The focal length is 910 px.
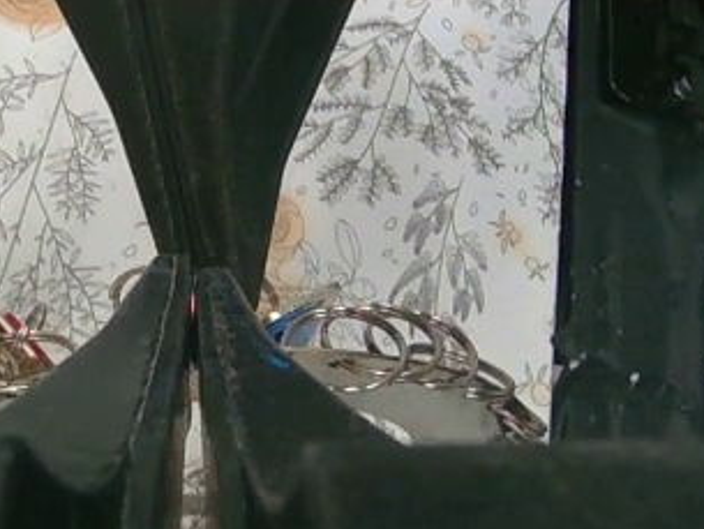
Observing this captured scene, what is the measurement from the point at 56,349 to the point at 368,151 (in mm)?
148

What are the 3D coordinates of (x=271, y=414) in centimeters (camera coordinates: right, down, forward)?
(-0.8, 1.4, 8.6)

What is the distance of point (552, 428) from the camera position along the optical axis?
343 mm

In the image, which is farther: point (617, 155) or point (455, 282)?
point (617, 155)

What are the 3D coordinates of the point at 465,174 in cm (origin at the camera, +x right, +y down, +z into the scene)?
(4.5, -3.7, 38.0)

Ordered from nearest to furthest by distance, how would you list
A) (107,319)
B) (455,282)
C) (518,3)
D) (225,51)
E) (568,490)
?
(568,490), (107,319), (225,51), (455,282), (518,3)

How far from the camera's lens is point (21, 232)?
309 mm

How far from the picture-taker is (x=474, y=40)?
41.4 centimetres

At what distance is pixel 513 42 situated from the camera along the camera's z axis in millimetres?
421

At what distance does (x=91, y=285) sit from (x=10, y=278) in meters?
0.028

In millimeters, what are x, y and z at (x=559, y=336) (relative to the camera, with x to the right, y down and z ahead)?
(76, 26, 360)

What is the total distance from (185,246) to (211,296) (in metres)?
0.025

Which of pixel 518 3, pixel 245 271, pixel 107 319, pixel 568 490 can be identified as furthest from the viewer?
pixel 518 3

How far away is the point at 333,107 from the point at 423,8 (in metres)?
0.077

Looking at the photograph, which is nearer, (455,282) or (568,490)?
(568,490)

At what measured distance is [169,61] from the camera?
0.432 ft

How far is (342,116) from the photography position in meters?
0.374

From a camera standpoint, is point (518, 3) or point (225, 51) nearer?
point (225, 51)

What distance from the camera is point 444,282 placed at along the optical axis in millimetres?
354

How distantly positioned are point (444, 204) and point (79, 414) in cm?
29.6

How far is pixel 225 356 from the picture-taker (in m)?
0.100

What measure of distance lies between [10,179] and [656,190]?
0.880ft

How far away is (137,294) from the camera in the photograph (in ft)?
0.404
